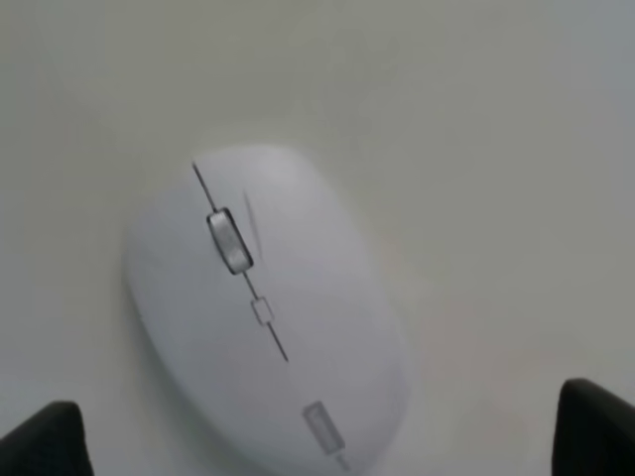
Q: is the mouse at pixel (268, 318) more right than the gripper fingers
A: No.
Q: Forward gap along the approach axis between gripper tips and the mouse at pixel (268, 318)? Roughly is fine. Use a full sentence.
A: Looking down the gripper's axis, the fingertips are behind the mouse at pixel (268, 318) by 3 centimeters.
